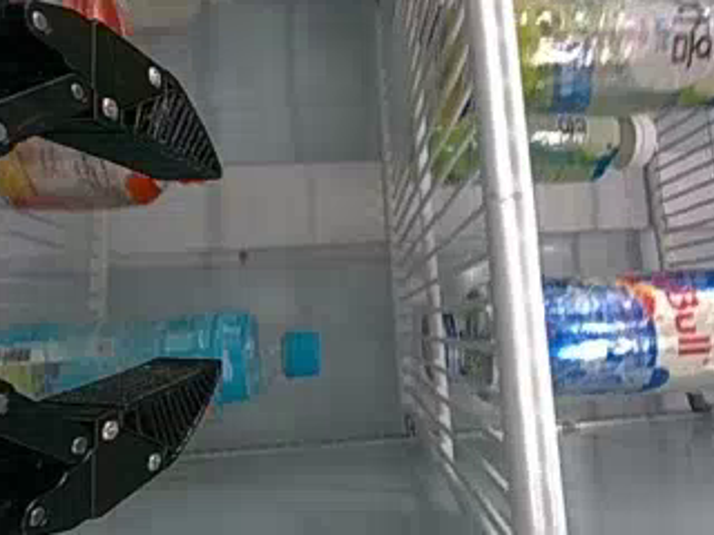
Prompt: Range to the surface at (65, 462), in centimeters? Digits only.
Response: 11.0

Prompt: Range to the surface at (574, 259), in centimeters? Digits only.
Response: 50.6

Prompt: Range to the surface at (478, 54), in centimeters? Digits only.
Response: 15.4

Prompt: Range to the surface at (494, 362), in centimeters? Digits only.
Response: 19.1

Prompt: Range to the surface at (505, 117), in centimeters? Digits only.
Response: 15.1

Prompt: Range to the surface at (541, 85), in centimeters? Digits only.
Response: 22.0

